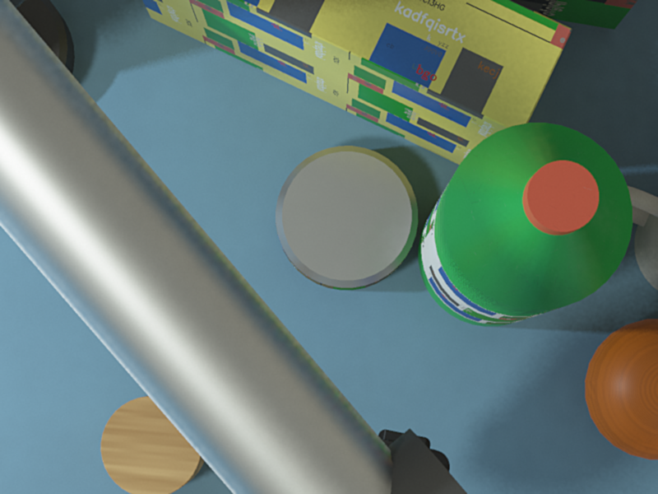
I'm trying to figure out if the bottle located at (525, 226) or the spot at (35, 454) is closer to the camera. Which?
Answer:
the bottle located at (525, 226)
i need the depth for the cylinder located at (147, 450)
Use cm.
Answer:
91.7 cm
From the camera, how far is the can located at (346, 217)? Use cm.
Answer:
94.0 cm
Which one is deeper in the image, the spot at (233, 183) or the spot at (95, 262)?
Answer:
the spot at (233, 183)
Could you tell me how far apart the bottle located at (525, 226) and the cylinder located at (147, 450) really are? Use cm.
Answer:
32.4 cm
Of the spot at (516, 91) and the spot at (34, 367), which one is farther from the camera?
Answer:
the spot at (34, 367)
